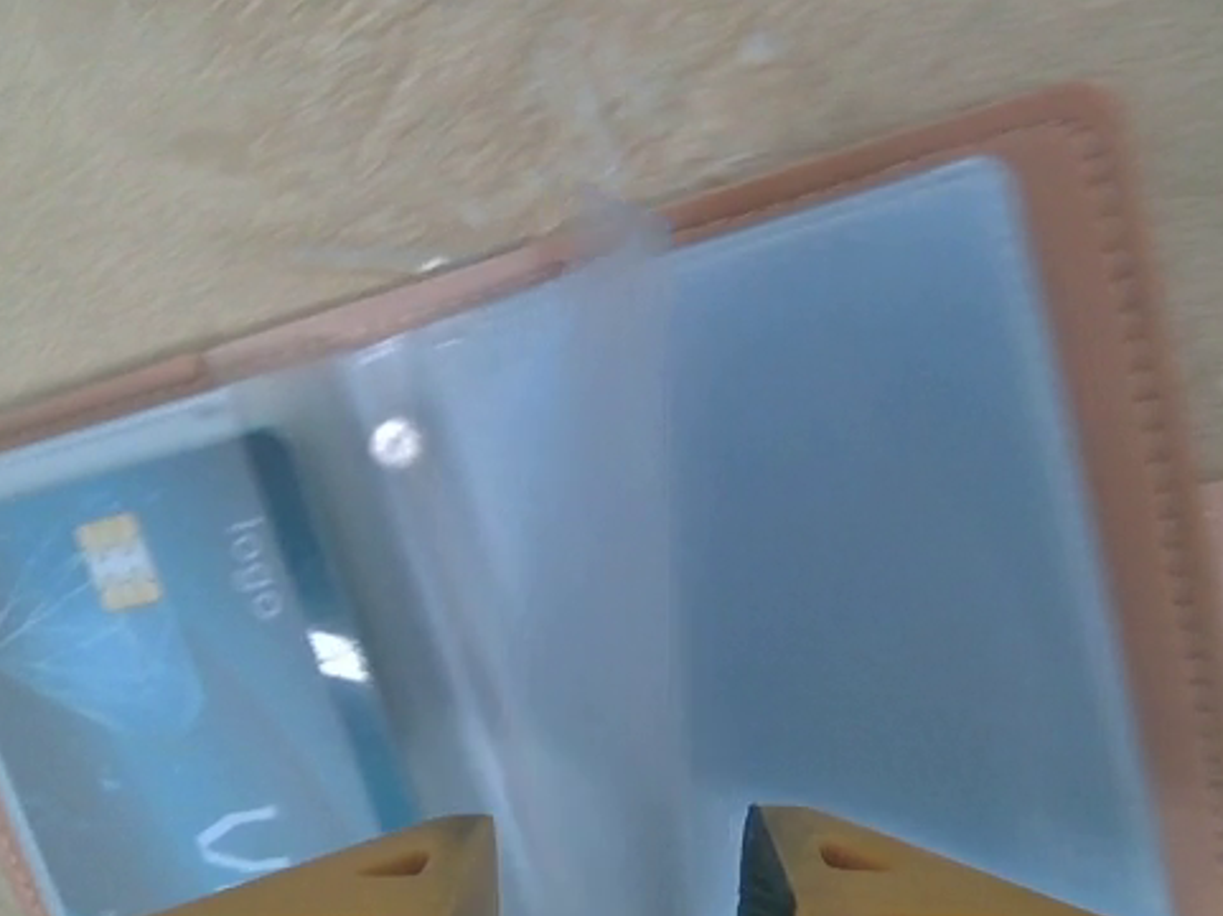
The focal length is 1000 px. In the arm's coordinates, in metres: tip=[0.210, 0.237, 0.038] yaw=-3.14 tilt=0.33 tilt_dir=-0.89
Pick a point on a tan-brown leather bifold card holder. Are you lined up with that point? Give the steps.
Tan-brown leather bifold card holder: at (629, 527)
Where the gripper would land: (673, 739)
Error right in the image ≈ -0.005 m
Error up in the image ≈ 0.026 m
Image right, in the arm's axes = (cos(yaw), sin(yaw)) = (cos(-3.14), sin(-3.14)) = (-1.000, -0.002)
Image up, in the arm's axes = (-sin(yaw), cos(yaw)) = (0.002, -1.000)
Move = error right · image right + error up · image up = -0.005 · (-1.000, -0.002) + 0.026 · (0.002, -1.000) = (0.005, -0.026) m
Goal = tip + move = (0.210, 0.237) + (0.005, -0.026) = (0.215, 0.211) m
Distance to move = √(0.005² + (-0.026)²) = 0.026 m
Lined up (within 0.02 m)? 0.026 ≥ 0.02, so no
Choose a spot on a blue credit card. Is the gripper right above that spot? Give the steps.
Blue credit card: at (153, 634)
Where the gripper would land: (673, 739)
Error right in the image ≈ -0.068 m
Error up in the image ≈ 0.008 m
Image right, in the arm's axes = (cos(yaw), sin(yaw)) = (cos(-3.14), sin(-3.14)) = (-1.000, -0.002)
Image up, in the arm's axes = (-sin(yaw), cos(yaw)) = (0.002, -1.000)
Move = error right · image right + error up · image up = -0.068 · (-1.000, -0.002) + 0.008 · (0.002, -1.000) = (0.068, -0.008) m
Goal = tip + move = (0.210, 0.237) + (0.068, -0.008) = (0.278, 0.229) m
Distance to move = √(0.068² + (-0.008)²) = 0.068 m
Lined up (within 0.02 m)? 0.068 ≥ 0.02, so no
